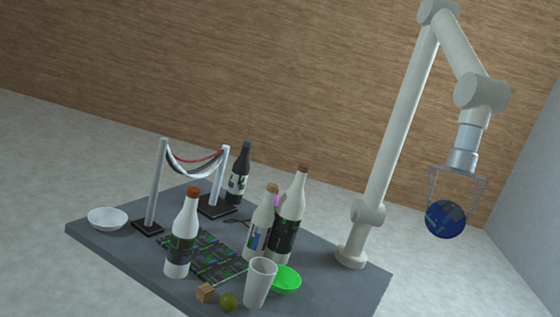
Taking depth into account, point 266,286 and the bottle at pixel 239,176 are 52.7 centimeters apart.
The depth of point 79,258 exceeds that of the bottle at pixel 239,176 by 78.9 centimeters.
The real-world distance between the jar at pixel 445,219 and point 79,258 is approximately 200.7 centimeters.
